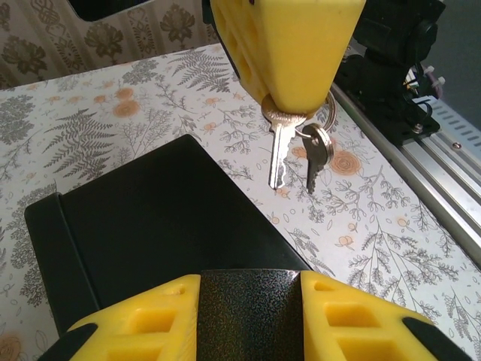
### After giving the photo a quarter turn to the right, is the gripper below or above the aluminium rail @ (432, 177)?
above

### If the key @ (277, 154) and the aluminium rail @ (432, 177) traded places, would the key @ (277, 154) end up to the right or left of the aluminium rail @ (432, 177)?
right

### Lowering the maximum range of a depth filter until one of the aluminium rail @ (432, 177) or the key @ (277, 154) is dropped, which goes first?
the aluminium rail

